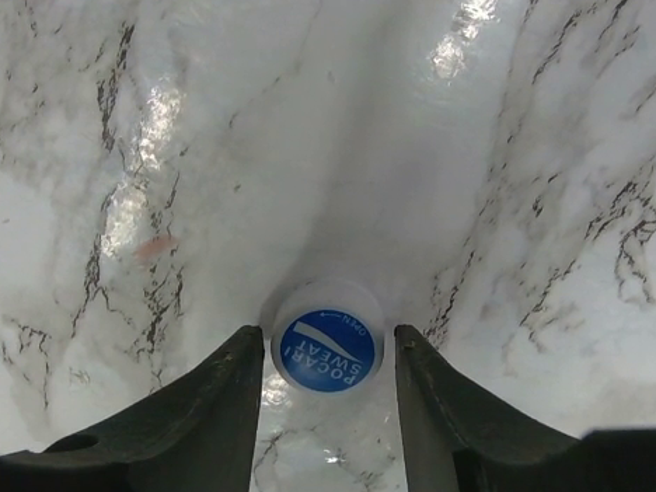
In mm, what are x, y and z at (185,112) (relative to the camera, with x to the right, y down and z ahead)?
(-35, -32, 136)

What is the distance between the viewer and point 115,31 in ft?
0.43

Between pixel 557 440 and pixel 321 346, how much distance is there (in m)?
0.08

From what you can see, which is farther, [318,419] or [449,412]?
[318,419]

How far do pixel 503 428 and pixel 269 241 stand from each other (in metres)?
0.09

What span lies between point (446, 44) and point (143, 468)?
108 mm

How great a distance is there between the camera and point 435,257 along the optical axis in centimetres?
14.5

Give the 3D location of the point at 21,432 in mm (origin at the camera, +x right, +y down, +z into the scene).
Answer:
(-97, 59, 174)

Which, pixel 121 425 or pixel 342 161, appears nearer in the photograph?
pixel 121 425

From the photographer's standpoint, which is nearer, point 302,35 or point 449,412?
point 449,412

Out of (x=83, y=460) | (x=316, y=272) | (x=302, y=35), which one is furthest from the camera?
(x=316, y=272)

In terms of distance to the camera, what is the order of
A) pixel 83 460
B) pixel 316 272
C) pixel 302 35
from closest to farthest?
pixel 83 460 < pixel 302 35 < pixel 316 272

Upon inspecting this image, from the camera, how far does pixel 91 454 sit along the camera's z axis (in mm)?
67

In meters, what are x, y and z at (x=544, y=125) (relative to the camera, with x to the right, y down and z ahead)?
(0.052, -0.029, 0.132)

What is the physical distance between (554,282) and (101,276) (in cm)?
12.4

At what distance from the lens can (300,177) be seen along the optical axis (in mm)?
140

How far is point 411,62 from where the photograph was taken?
0.13m

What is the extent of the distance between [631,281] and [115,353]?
147mm

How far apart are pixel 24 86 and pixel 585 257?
5.82 inches

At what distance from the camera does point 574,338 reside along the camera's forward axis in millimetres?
151

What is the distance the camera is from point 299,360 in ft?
0.46

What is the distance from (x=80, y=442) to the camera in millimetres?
75

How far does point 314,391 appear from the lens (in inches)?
5.66
